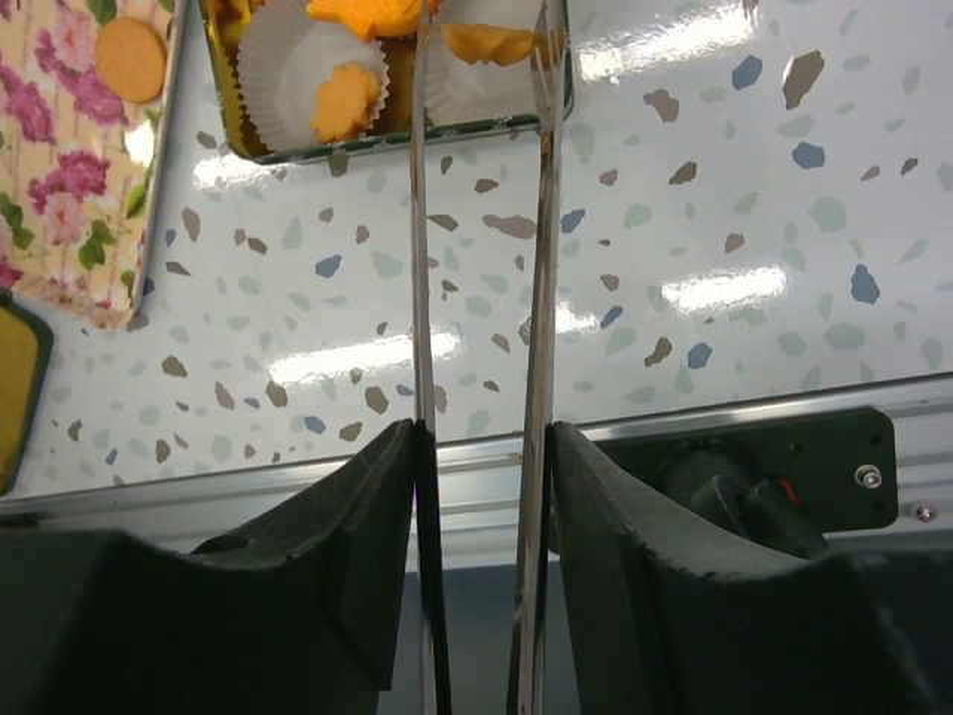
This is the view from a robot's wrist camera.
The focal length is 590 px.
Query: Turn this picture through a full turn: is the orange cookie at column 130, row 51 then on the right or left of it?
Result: left
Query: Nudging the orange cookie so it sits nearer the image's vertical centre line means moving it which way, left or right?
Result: right
